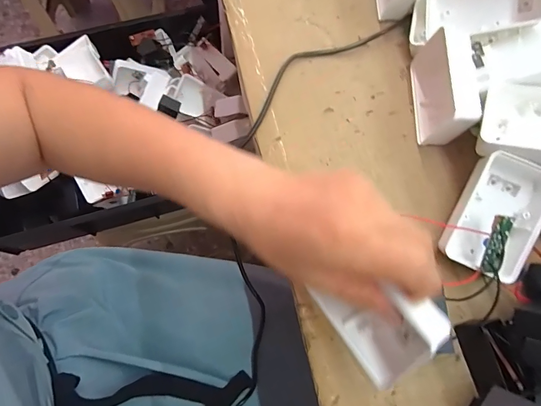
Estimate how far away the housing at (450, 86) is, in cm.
31.0
